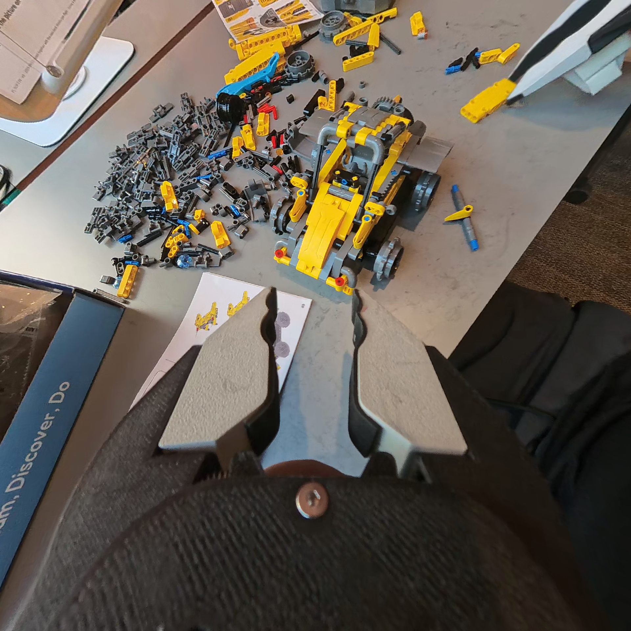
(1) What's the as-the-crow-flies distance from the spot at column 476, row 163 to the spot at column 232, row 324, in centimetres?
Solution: 31
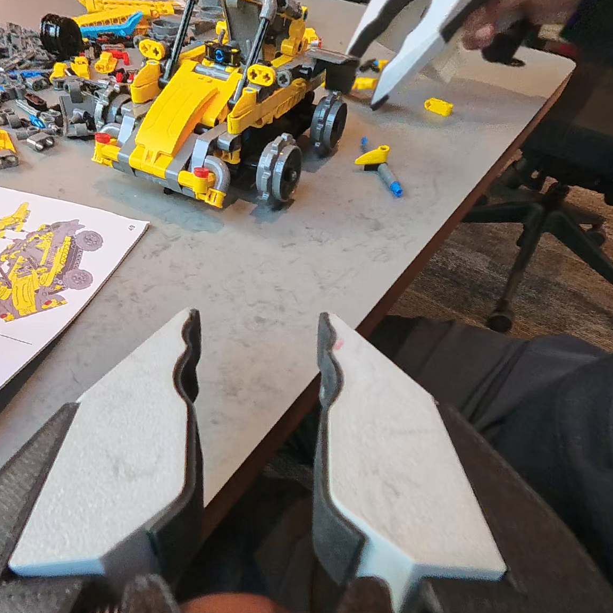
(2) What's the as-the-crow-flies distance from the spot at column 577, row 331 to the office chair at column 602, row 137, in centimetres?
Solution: 52
